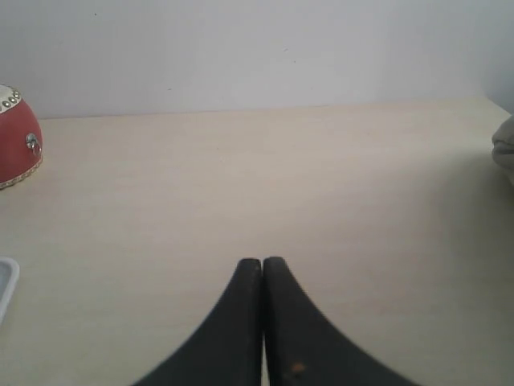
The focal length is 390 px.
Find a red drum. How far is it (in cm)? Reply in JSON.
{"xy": [20, 132], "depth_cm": 48.5}
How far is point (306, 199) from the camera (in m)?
0.46
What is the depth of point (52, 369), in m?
0.29
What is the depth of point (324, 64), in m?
0.64
